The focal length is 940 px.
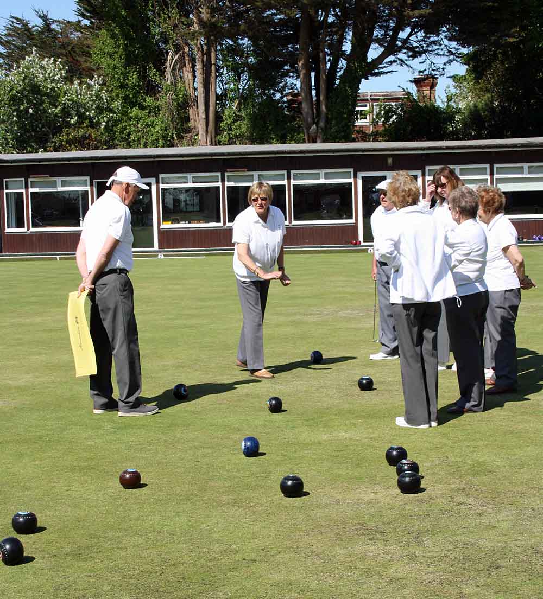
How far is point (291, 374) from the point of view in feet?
30.9

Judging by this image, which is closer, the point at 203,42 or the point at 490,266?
the point at 490,266

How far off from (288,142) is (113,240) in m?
45.7

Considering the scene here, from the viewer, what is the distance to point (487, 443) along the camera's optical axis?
643cm

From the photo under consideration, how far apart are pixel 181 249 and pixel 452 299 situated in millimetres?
28495

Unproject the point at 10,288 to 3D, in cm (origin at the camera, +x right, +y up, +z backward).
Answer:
(-553, 22, -1997)

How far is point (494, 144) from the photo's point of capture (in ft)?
109

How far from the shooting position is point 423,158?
34.1 metres

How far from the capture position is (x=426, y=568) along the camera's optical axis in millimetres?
4129

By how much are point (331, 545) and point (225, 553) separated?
501 mm

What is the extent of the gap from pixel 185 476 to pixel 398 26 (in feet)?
143

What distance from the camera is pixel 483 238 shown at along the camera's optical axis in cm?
738

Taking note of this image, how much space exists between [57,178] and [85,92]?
21547 millimetres

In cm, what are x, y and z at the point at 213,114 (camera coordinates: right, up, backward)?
(-344, 1094, -5572)

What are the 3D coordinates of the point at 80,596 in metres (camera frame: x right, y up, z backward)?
(-0.79, -1.23, -3.91)

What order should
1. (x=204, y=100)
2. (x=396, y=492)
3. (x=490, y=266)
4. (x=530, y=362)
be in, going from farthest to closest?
(x=204, y=100) > (x=530, y=362) > (x=490, y=266) > (x=396, y=492)

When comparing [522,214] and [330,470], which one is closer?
[330,470]

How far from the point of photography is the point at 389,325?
10.3m

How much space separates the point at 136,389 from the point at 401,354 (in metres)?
2.17

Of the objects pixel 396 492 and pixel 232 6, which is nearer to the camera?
pixel 396 492

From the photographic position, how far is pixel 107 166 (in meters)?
35.5

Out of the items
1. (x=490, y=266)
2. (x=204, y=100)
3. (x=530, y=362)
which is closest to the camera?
(x=490, y=266)

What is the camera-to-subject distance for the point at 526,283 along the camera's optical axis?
26.4 feet
